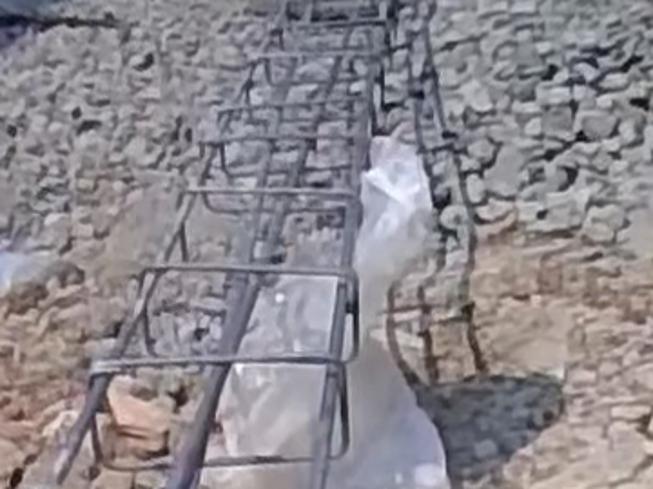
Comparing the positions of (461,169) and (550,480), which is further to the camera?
(461,169)

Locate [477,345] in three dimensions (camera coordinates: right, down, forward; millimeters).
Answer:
(137, 92, 1212)

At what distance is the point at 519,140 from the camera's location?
5.047 feet

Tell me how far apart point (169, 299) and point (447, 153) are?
0.47 metres

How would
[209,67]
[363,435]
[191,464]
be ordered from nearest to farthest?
[191,464] → [363,435] → [209,67]

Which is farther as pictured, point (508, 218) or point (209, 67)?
point (209, 67)

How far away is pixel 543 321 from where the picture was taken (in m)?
1.23

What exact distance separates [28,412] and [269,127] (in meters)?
0.52

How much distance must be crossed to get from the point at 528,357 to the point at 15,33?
1.29 metres

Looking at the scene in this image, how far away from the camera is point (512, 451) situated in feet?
3.53

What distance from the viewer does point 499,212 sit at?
1.49 meters

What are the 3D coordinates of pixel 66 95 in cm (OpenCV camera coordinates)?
(-37.3, -21.5, 185.5)

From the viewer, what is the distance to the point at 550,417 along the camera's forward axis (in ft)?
3.66

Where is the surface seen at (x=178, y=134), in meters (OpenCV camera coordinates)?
(-0.198, -0.147, 1.745)

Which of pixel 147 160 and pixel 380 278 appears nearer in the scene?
pixel 380 278

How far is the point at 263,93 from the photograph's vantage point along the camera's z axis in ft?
5.02

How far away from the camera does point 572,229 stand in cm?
144.9

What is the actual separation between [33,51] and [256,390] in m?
1.33

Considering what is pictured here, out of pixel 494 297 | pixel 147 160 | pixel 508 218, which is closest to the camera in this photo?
pixel 494 297

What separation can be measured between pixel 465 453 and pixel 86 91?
3.204 feet

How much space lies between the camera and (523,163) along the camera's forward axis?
152.1cm

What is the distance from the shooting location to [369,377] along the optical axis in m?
1.01

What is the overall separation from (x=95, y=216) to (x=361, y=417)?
24.77 inches
